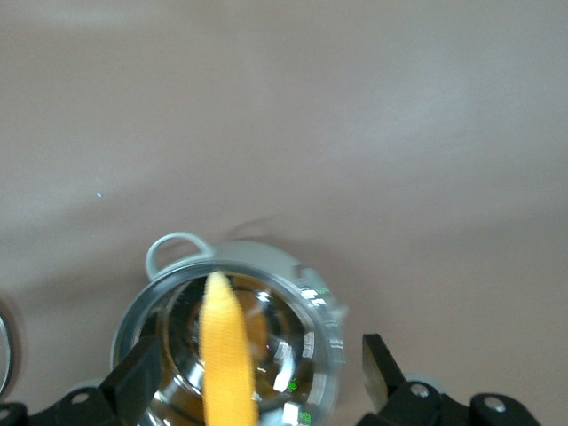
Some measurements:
The spot at pixel (500, 65) vs the corn at (228, 354), which is nearer the lens?
a. the corn at (228, 354)
b. the spot at pixel (500, 65)
a
Which lies at a shorter distance from the camera: the pot at (302, 302) or the spot at pixel (487, 396)?
a. the pot at (302, 302)
b. the spot at pixel (487, 396)
b
How far away from the viewer does the spot at pixel (424, 29) sit?
a. 20.5 cm
b. 44.2 cm
b
How far does the spot at pixel (224, 199) lie from the point of view of this shot?
a. 30.2 cm
b. 114.1 cm
c. 47.1 cm
d. 73.3 cm
c
How far is the spot at pixel (368, 230) from where the picture was taken?
a. 46.7 cm
b. 10.9 cm
c. 22.6 cm
a
If I drew a straight line from the spot at pixel (500, 65) to the corn at (228, 354), how long would it be?
a. 24.7 cm
b. 47.9 cm
c. 6.6 cm
d. 12.7 cm
b
